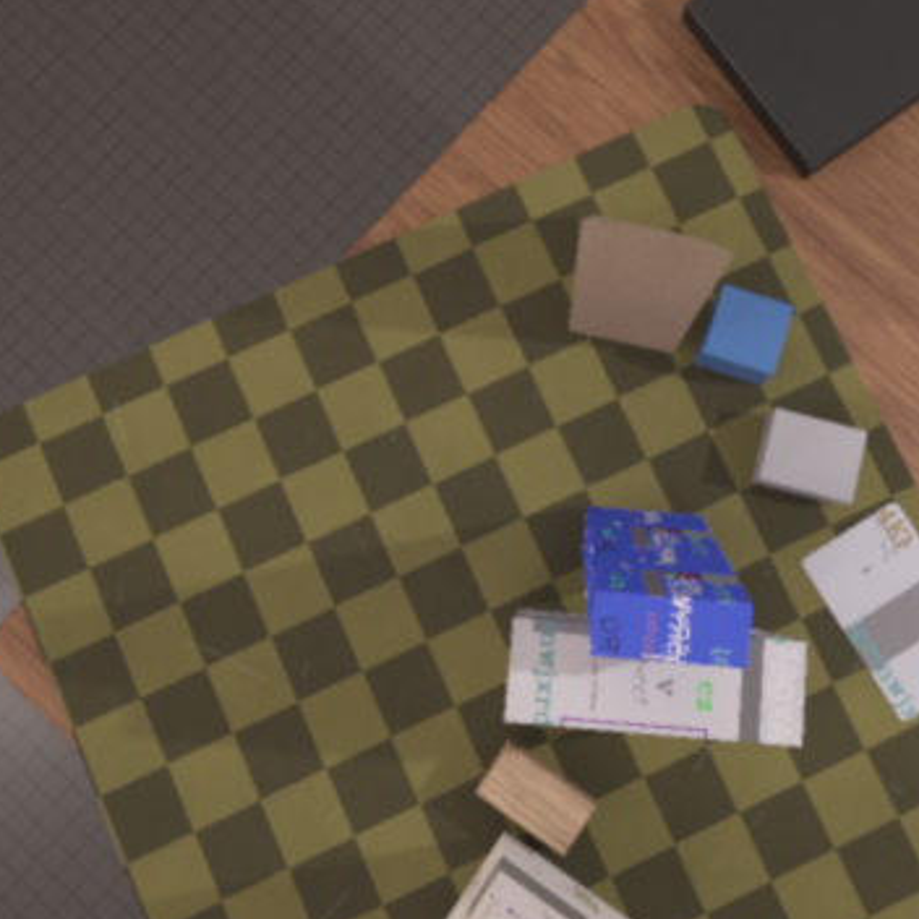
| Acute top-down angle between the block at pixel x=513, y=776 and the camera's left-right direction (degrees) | 35 |
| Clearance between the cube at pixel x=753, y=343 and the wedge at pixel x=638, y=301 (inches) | 0.4 |
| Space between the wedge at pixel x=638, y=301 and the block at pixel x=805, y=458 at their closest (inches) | 2.1 |
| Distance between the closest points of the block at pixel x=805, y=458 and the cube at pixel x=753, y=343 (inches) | 0.6 |
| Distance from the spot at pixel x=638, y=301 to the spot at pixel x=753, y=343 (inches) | 3.3 |
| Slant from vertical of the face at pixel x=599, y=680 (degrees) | 90 |
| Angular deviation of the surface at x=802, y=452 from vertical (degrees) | 90 |
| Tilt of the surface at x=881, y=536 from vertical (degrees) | 90 |
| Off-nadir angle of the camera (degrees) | 6 |
